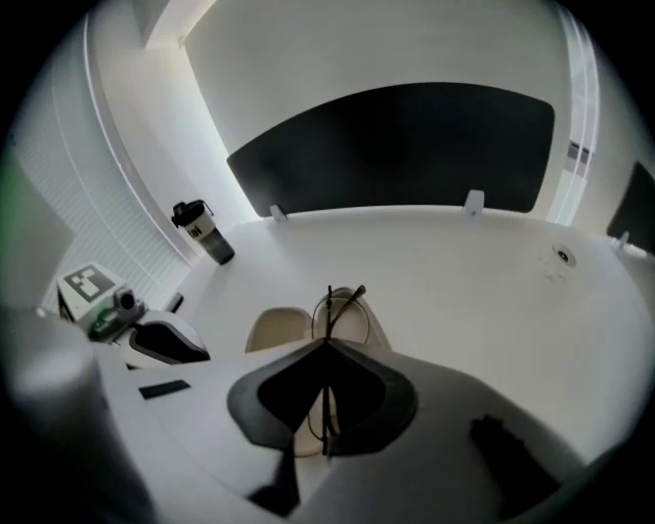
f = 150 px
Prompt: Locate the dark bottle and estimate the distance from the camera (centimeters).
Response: x=208, y=234, 35.7 cm

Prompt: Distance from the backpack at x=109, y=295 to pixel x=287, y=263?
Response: I can't tell, because I don't see any backpack.

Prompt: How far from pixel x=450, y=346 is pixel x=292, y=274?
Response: 27.6 cm

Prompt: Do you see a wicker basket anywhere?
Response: No

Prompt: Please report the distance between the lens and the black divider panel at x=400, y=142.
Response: 22.5 cm

